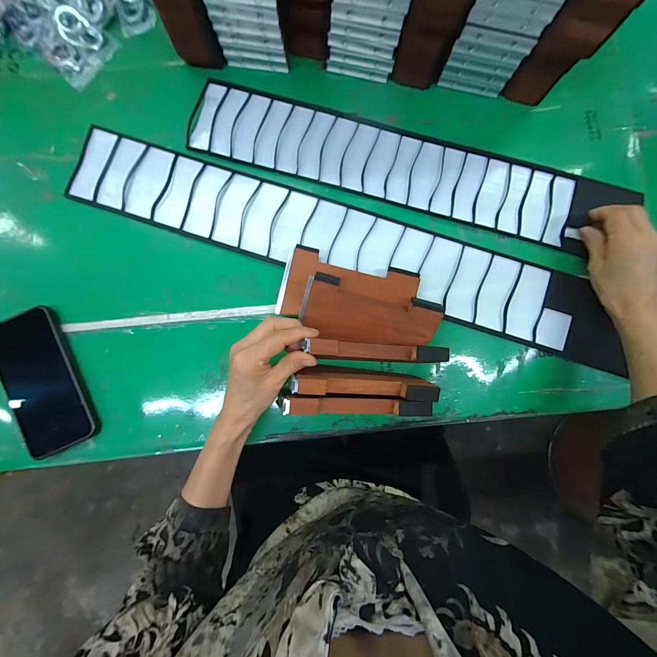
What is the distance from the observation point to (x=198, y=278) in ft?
1.250

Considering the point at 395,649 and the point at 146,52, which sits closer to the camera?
the point at 395,649

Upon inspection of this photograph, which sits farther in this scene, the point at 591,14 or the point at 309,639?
the point at 591,14

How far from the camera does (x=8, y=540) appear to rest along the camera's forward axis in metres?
0.974

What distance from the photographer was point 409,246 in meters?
0.381

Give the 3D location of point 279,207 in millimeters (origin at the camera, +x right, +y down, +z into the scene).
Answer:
(-61, -149, 383)

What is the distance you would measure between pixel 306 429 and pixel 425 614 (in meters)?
0.205

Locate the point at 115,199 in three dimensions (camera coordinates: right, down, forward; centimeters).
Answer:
(-26.2, -15.8, 38.2)

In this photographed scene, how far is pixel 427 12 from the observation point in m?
0.319

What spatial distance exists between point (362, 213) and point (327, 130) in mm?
115

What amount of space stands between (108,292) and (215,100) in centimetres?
27.6

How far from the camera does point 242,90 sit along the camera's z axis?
1.304ft

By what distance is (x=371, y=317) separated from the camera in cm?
35.1

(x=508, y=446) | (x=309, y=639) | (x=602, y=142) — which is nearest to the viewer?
(x=309, y=639)

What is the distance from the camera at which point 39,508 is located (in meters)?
0.980

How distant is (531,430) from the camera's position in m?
1.038

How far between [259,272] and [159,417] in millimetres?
207

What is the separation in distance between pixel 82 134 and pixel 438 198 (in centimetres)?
45.0

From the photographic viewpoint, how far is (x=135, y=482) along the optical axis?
99.5 cm

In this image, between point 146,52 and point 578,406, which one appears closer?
point 578,406

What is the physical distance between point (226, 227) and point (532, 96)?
0.415 meters

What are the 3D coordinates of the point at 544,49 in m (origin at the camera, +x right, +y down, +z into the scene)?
(0.231, -0.298, 0.331)

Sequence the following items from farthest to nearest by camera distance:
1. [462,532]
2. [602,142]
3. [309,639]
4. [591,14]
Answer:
[602,142]
[591,14]
[462,532]
[309,639]
